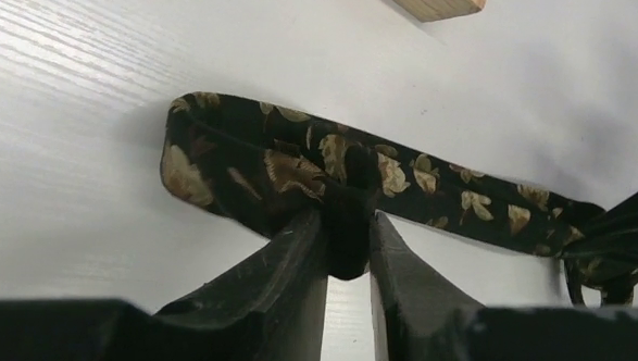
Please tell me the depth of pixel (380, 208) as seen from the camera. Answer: approx. 11.4 inches
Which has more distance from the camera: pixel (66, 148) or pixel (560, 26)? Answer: pixel (560, 26)
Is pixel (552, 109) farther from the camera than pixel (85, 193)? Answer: yes
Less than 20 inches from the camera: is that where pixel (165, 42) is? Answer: yes
